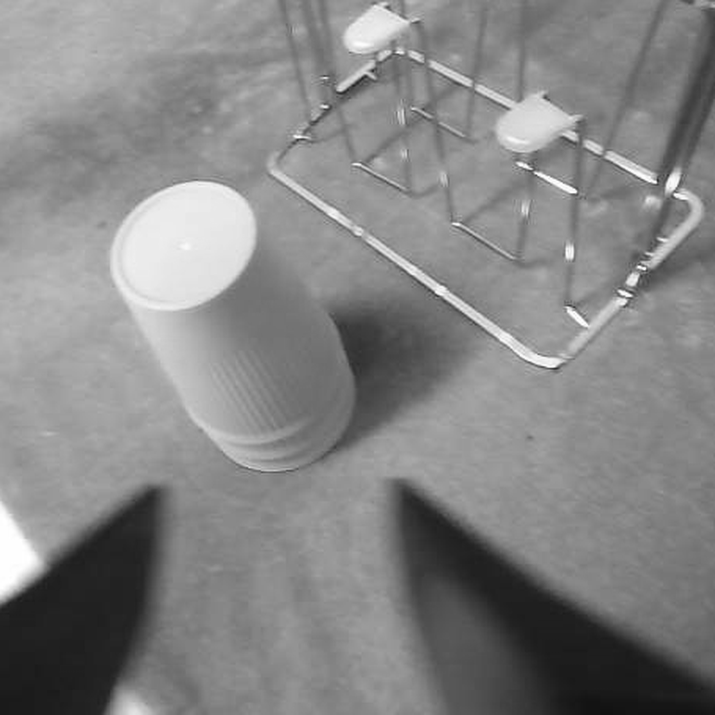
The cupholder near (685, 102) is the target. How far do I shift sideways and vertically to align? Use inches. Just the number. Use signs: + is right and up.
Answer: [6, 2]
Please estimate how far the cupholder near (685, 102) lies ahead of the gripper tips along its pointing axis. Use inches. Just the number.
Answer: 7
